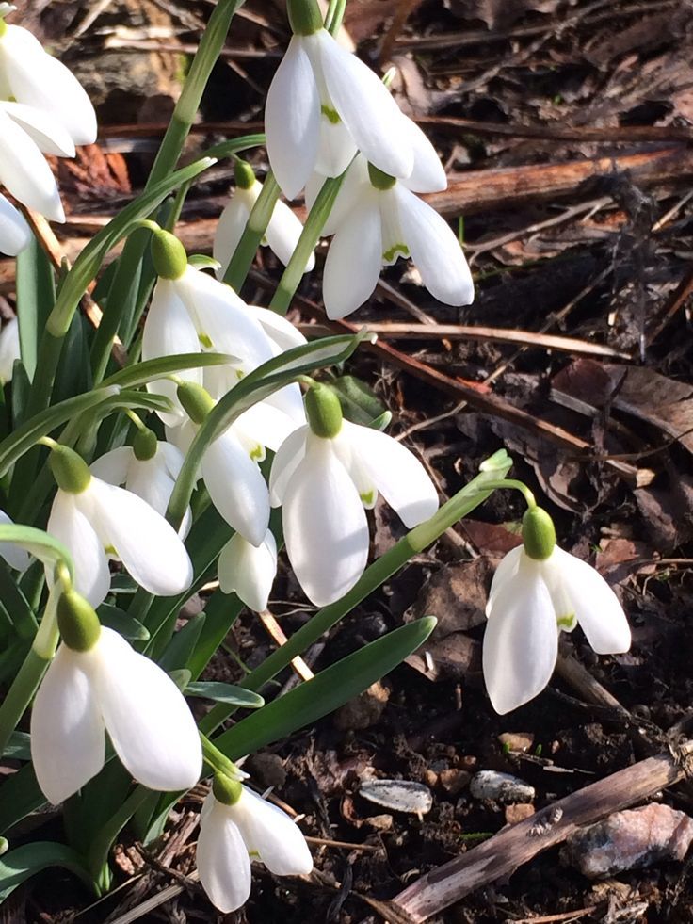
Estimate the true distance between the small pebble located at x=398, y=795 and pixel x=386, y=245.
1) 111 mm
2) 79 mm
1
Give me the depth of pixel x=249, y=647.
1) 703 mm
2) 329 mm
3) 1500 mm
2
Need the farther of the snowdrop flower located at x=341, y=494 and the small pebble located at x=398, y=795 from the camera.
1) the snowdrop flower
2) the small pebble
2
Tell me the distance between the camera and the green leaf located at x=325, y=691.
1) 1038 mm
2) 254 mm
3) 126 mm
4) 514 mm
2
